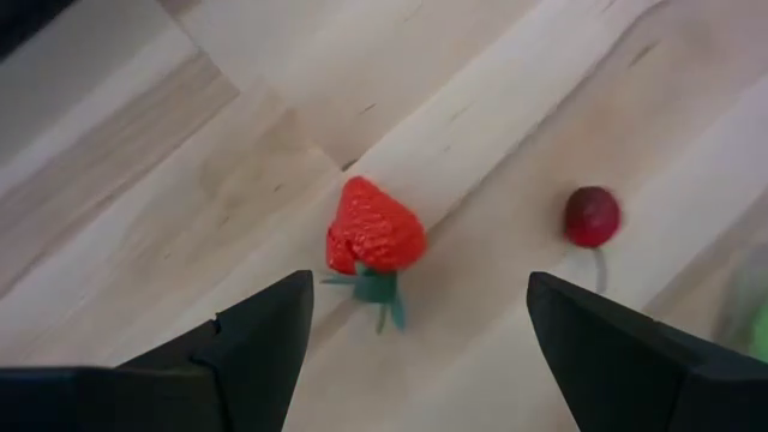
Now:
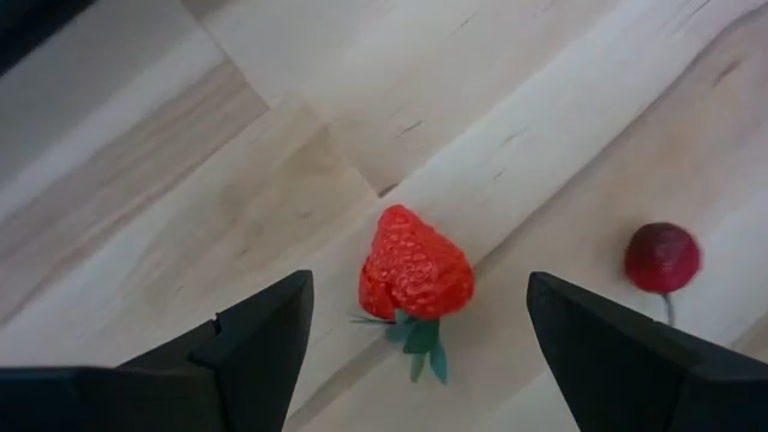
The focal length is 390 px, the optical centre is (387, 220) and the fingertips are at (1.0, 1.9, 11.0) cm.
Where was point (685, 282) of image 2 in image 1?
[612, 237]
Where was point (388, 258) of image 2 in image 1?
[348, 219]
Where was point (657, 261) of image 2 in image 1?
[588, 220]
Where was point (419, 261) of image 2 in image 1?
[375, 220]
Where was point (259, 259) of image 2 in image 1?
[239, 228]
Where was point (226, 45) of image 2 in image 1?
[199, 38]
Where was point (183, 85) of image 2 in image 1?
[161, 75]
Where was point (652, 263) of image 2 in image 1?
[584, 222]
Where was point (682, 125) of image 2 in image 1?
[607, 101]
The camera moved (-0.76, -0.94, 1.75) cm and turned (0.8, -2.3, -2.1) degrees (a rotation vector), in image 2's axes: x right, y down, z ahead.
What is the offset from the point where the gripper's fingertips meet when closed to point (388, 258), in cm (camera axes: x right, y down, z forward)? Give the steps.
Match in image 1: (348, 219)
Lens distortion: small
Corrected for the turn = (348, 219) rotated by (-0.8, 2.3, 2.1) degrees = (364, 223)
Shift in y = 223 - 258 = -35 px
Pixels from centre = 223 - 220 = 3 px
Depth = (focal length × move down - pixels from centre × move ahead) / shift = (390 × (-0.94) - 3 × 1.75) / (-35) = (-366.6 - 5.25) / (-35) = -371.85 / (-35) = 10.6 cm
Right of the camera = (x - centre x) × depth / focal length = (388 - 387) × 10.6 / 390 = 0.0 cm
Down from the camera = (y - centre y) × depth / focal length = (258 - 220) × 10.6 / 390 = 1.0 cm
From the fingertips = (right, down, depth) - fingertips = (0.0, 1.0, 10.6) - (1.0, 1.9, 11.0) = (-1.0, -0.9, -0.4) cm
Would closing now pinch that exact spot? yes
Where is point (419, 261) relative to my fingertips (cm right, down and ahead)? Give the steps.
Match in image 1: (375, 220)
Lens distortion: small
Corrected for the turn = (375, 220) rotated by (-0.8, 2.3, 2.1) degrees = (391, 225)
Shift in y = 225 - 261 = -36 px
Pixels from centre = 225 - 220 = 5 px
Depth = (focal length × move down - pixels from centre × move ahead) / shift = (390 × (-0.94) - 5 × 1.75) / (-36) = (-366.6 - 8.75) / (-36) = -375.35 / (-36) = 10.4 cm
Right of the camera = (x - centre x) × depth / focal length = (419 - 387) × 10.4 / 390 = 0.9 cm
Down from the camera = (y - centre y) × depth / focal length = (261 - 220) × 10.4 / 390 = 1.1 cm
From the fingertips = (right, down, depth) - fingertips = (0.9, 1.1, 10.4) - (1.0, 1.9, 11.0) = (-0.1, -0.8, -0.6) cm
Would closing now pinch that exact spot? yes
